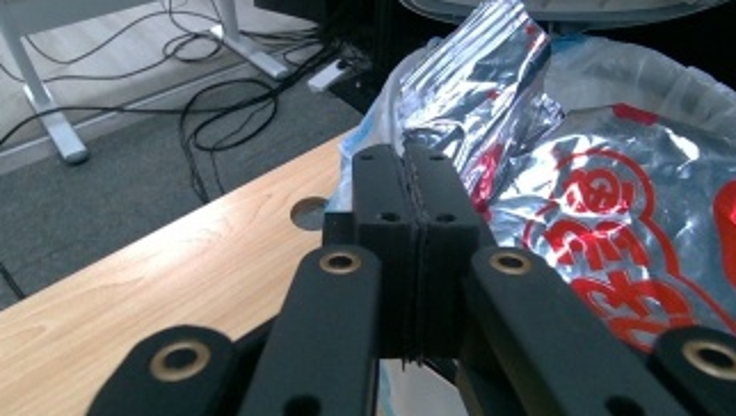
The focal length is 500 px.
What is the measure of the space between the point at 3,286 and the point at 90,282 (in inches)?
38.48

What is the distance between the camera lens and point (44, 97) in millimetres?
1639

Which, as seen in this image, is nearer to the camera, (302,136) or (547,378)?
(547,378)

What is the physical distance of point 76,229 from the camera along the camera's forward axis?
1327 millimetres

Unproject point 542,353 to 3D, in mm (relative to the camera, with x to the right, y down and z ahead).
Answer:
(20, 17, 58)

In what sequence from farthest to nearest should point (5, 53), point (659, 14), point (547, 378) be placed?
1. point (5, 53)
2. point (659, 14)
3. point (547, 378)

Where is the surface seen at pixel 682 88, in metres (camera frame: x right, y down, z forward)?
(0.179, -0.068, 0.279)

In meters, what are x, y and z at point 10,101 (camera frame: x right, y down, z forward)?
(-1.258, -0.375, 1.717)

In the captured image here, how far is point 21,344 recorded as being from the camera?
1.344ft

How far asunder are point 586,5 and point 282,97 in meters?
1.611

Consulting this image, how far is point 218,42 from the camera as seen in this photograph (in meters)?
2.048

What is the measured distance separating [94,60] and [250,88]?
0.662m

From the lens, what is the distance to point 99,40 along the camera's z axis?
2.041 meters

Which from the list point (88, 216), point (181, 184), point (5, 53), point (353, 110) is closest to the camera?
point (88, 216)

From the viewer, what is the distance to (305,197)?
1.776 ft

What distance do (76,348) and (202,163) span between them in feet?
3.893

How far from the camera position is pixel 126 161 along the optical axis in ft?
5.009

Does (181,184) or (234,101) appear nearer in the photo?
(181,184)

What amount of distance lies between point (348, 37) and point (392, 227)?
81.56 inches

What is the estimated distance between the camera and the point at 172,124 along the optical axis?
65.39 inches

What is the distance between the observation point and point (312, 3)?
1865 millimetres

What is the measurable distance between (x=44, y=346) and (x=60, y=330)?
0.016m

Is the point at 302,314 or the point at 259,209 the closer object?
the point at 302,314
